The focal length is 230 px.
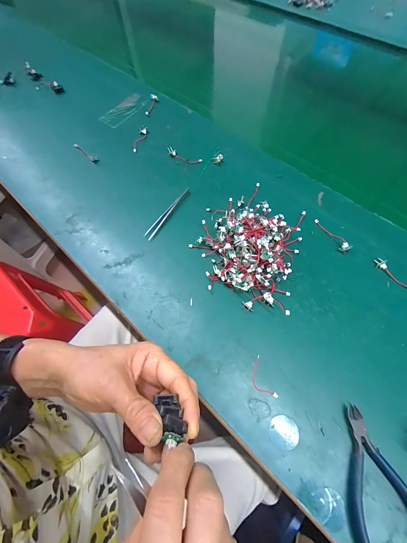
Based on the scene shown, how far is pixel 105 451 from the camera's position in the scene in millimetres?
306

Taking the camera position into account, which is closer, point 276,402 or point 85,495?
point 276,402

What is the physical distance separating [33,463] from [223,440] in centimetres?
40.5

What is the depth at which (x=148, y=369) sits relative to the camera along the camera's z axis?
216 millimetres

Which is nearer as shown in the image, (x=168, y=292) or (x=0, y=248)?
(x=168, y=292)

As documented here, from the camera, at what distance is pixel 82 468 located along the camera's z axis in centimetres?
28.1

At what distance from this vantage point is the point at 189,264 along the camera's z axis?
1.039ft

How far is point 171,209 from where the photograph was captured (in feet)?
1.17

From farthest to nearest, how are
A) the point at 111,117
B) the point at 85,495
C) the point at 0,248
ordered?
1. the point at 0,248
2. the point at 111,117
3. the point at 85,495

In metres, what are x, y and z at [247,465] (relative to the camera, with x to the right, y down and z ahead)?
(0.086, 0.384, 0.465)

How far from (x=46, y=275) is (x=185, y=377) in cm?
120.2

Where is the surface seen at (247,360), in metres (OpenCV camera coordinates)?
(0.049, 0.099, 0.261)

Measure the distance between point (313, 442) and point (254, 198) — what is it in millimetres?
309

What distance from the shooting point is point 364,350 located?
0.27m

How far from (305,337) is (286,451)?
11.4 centimetres

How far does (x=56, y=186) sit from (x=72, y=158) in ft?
0.23

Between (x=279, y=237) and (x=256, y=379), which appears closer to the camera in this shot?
(x=256, y=379)

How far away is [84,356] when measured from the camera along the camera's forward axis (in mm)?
213

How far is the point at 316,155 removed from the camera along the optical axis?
0.40 m

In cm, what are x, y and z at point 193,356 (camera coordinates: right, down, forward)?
(-1.1, 9.6, 26.7)

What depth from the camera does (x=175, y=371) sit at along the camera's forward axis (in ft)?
0.69

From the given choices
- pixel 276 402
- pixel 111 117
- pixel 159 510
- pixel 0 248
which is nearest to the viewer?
pixel 159 510

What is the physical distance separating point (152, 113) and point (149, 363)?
0.48 metres
